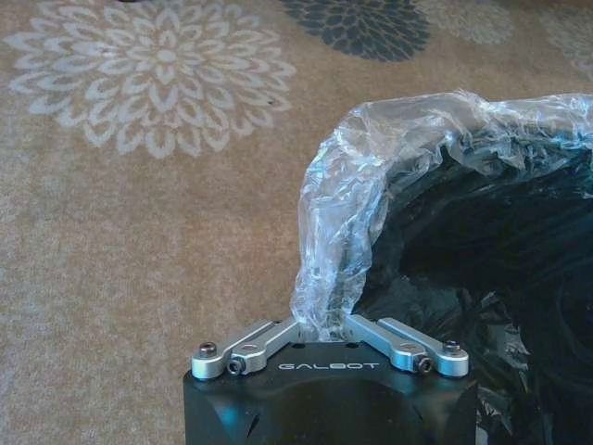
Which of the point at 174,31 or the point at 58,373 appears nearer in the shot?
the point at 58,373

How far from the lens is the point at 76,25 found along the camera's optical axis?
60.9 centimetres

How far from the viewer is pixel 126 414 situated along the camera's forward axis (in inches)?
14.48

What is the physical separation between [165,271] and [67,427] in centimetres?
18.2

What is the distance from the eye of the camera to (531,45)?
971 millimetres

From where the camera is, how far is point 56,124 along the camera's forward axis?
50.9cm

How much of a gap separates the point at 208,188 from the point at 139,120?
0.156 metres

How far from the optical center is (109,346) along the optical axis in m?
0.394

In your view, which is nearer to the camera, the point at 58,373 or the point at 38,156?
the point at 58,373

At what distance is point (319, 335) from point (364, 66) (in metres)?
0.708

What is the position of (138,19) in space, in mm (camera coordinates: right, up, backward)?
(-289, 375, -654)

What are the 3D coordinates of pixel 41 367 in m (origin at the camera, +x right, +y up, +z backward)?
(-0.263, -0.143, -0.369)

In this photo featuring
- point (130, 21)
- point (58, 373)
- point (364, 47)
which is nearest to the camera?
point (58, 373)

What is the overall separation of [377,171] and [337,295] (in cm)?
5.6

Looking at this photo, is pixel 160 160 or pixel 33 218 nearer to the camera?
pixel 33 218

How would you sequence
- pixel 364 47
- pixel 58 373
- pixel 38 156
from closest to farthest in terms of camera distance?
1. pixel 58 373
2. pixel 38 156
3. pixel 364 47

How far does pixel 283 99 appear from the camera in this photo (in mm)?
645

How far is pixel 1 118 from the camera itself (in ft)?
1.618

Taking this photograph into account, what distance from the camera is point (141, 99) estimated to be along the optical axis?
56.7cm

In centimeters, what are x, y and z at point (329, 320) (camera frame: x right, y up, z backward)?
(1.4, -4.2, -16.4)

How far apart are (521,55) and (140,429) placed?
1129 mm

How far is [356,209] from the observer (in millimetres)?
153

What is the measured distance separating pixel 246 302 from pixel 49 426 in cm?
22.7
